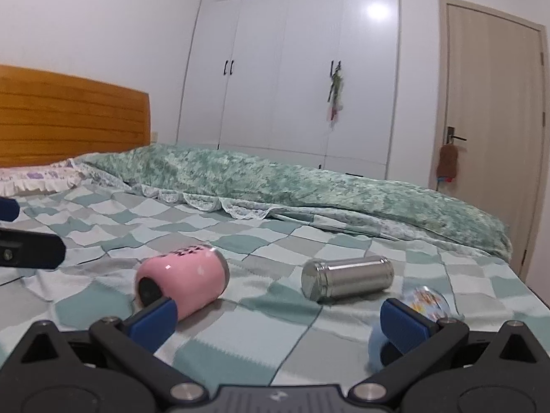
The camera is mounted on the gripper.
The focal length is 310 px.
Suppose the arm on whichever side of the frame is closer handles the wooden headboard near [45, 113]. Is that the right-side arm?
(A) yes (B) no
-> (B) no
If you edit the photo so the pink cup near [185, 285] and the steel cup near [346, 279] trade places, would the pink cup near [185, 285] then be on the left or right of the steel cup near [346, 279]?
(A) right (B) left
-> (A) right
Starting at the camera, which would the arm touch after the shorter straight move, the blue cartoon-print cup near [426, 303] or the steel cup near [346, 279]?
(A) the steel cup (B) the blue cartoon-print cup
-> (B) the blue cartoon-print cup
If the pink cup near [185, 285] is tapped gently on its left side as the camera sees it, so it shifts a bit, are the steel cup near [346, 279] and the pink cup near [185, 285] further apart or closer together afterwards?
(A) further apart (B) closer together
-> (B) closer together
